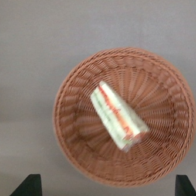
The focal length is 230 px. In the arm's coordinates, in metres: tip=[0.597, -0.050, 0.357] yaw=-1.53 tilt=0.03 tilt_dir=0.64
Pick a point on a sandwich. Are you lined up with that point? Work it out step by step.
Sandwich: pixel (116, 116)
Going straight down, the gripper lands at: (122, 114)
Gap right in the picture ≈ -0.009 m
Gap up in the picture ≈ -0.005 m
Picture right, in the arm's axes = (cos(yaw), sin(yaw)) = (cos(-1.53), sin(-1.53)) = (0.041, -0.999)
Picture up, in the arm's axes = (-sin(yaw), cos(yaw)) = (0.999, 0.041)
Move = gap right × picture right + gap up × picture up = -0.009 × (0.041, -0.999) + (-0.005) × (0.999, 0.041) = (-0.005, 0.009) m
New position = tip + move = (0.597, -0.050) + (-0.005, 0.009) = (0.592, -0.041) m
Distance to move = √((-0.005)² + 0.009²) = 0.010 m
Lined up (within 0.02 m)? 0.010 < 0.02, so yes
